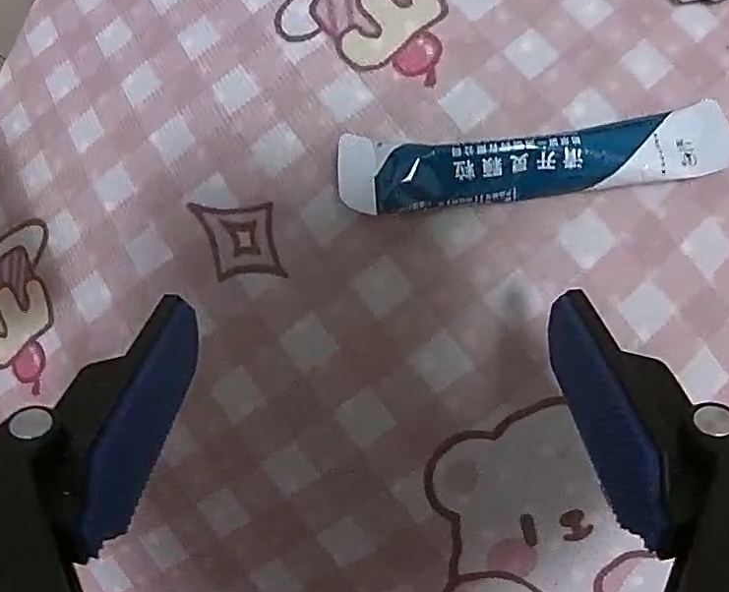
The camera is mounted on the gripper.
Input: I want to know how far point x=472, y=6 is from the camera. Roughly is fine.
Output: 16 cm
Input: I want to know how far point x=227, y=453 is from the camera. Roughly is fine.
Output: 16 cm
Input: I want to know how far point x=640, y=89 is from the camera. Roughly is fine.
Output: 15 cm
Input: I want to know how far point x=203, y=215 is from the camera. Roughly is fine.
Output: 17 cm
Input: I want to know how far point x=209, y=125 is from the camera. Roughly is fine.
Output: 17 cm
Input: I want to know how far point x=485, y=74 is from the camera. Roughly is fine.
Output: 16 cm
